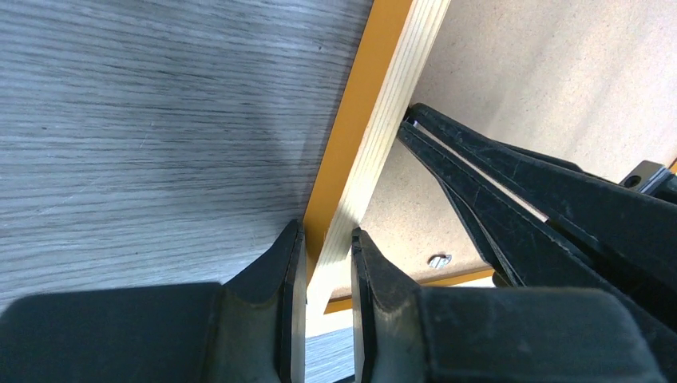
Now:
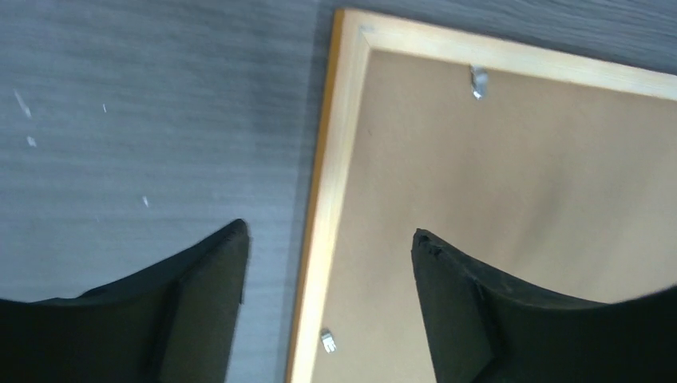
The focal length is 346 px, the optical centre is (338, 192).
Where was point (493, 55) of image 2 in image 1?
out of view
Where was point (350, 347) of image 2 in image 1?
[397, 192]
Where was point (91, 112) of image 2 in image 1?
out of view
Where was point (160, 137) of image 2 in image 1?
out of view
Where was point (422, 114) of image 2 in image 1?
out of view
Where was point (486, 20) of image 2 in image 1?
out of view
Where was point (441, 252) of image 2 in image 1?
on the gripper
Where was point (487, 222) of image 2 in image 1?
out of view
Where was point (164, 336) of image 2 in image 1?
on the gripper
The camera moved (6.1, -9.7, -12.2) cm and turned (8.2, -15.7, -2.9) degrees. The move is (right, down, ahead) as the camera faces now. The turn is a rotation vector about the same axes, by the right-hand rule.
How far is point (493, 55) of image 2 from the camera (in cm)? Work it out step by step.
In image 1: out of view, so can't triangulate
Depth by eye ≈ 19.3 cm
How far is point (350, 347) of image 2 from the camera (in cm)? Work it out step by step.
In image 1: (397, 192)
Lens distortion: small
Corrected for the turn = (397, 192) rotated by (-8.2, 15.7, 2.9) degrees = (502, 250)
Disparity in x = 502 - 350 = 152 px
Pixels from centre = 502 - 338 = 164 px
Depth = (focal length × move right - pixels from centre × move ahead) / disparity = (346 × 6.1 - 164 × (-12.2)) / 152 = (2110.6 - (-2000.8)) / 152 = 4111.4 / 152 = 27.0 cm
